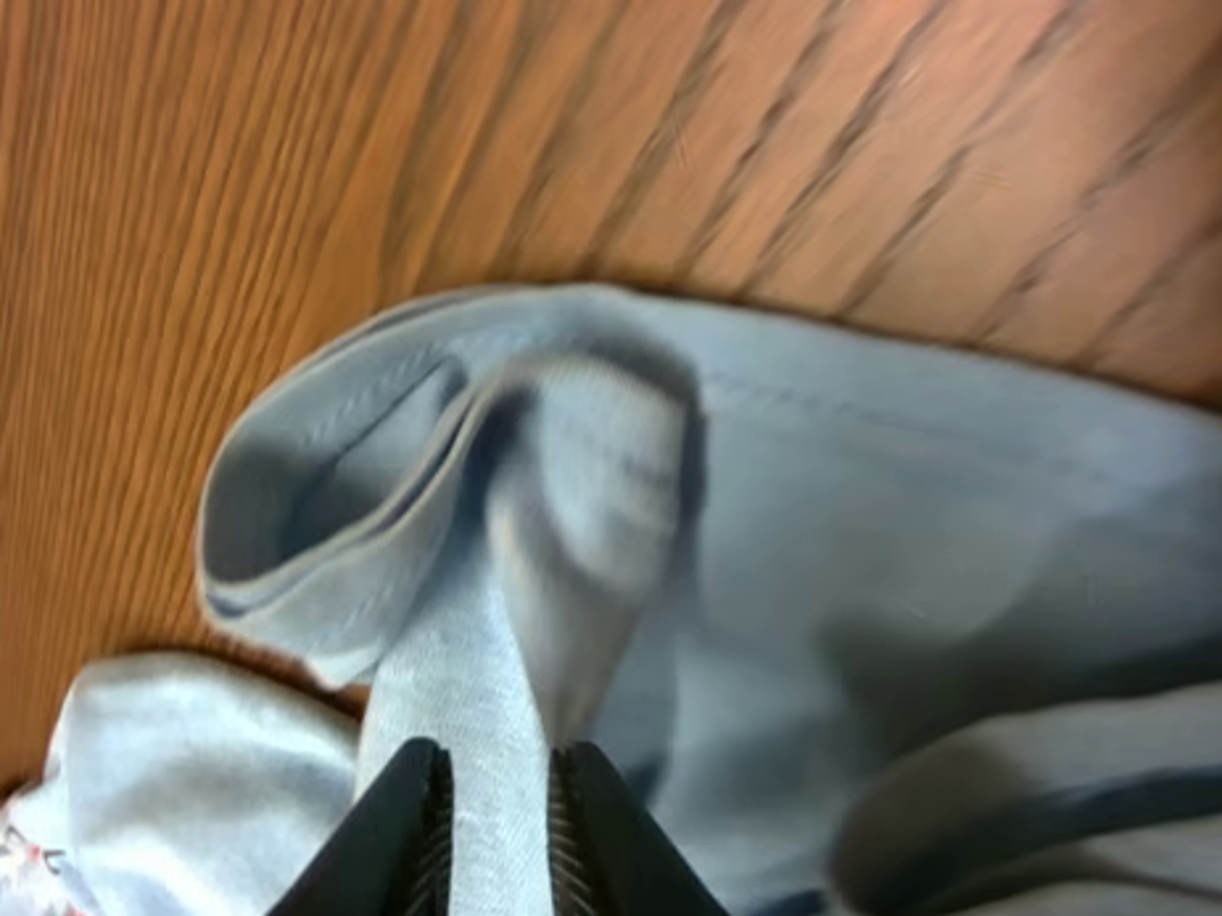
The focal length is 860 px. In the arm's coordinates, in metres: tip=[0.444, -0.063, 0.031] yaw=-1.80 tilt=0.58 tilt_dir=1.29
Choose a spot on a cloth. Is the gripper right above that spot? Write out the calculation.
Cloth: at (758, 545)
Spot straight below the gripper: (620, 649)
Offset right in the image ≈ 0.016 m
Offset up in the image ≈ 0.019 m
Image right, in the arm's axes = (cos(yaw), sin(yaw)) = (cos(-1.80), sin(-1.80)) = (-0.227, -0.974)
Image up, in the arm's axes = (-sin(yaw), cos(yaw)) = (0.974, -0.227)
Move = offset right × image right + offset up × image up = 0.016 × (-0.227, -0.974) + 0.019 × (0.974, -0.227) = (0.015, -0.020) m
New position = tip + move = (0.444, -0.063) + (0.015, -0.020) = (0.459, -0.083) m
Distance to move = √(0.015² + (-0.020)²) = 0.025 m
Lined up (within 0.02 m)? 0.025 ≥ 0.02, so no
